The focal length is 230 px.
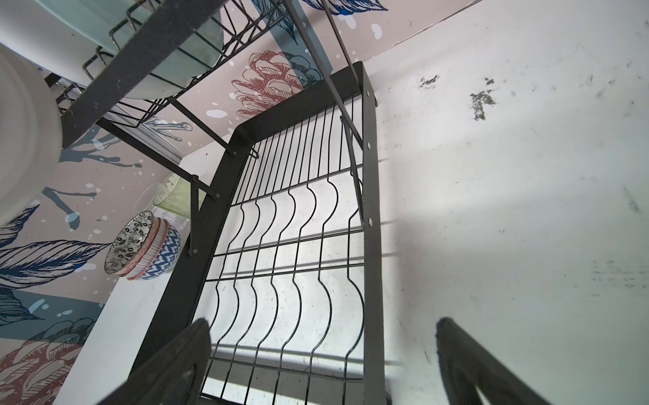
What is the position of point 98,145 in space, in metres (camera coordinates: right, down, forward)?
(-0.646, -0.144, 0.651)

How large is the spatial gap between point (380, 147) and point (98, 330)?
69.9 cm

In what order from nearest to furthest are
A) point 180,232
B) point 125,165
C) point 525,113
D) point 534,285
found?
1. point 534,285
2. point 525,113
3. point 180,232
4. point 125,165

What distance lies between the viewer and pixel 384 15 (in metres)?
0.439

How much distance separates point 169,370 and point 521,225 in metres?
0.254

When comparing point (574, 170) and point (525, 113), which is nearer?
point (574, 170)

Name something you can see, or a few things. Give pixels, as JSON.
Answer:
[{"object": "green glass", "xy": [173, 196]}]

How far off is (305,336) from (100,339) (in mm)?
536

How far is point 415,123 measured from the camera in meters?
0.317

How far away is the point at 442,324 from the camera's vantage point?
0.288 feet

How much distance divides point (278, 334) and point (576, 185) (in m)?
0.309

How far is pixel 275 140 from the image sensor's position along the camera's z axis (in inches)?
18.08

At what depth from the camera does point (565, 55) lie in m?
0.254

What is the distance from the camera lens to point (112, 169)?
66.9 cm

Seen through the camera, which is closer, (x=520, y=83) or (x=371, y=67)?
(x=520, y=83)

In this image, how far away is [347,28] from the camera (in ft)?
1.528

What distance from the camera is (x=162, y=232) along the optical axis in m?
0.424

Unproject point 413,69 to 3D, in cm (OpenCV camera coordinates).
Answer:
(14.9, -20.1, 37.6)
